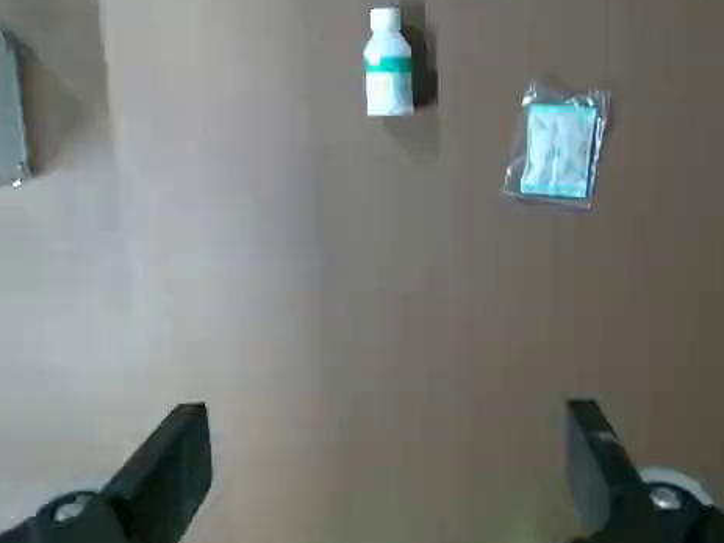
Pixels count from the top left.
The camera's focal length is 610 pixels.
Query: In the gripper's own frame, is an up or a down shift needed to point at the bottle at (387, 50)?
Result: up
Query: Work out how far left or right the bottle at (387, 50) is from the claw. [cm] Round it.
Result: 3 cm left
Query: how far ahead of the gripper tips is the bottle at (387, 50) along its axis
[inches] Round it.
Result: 17 in
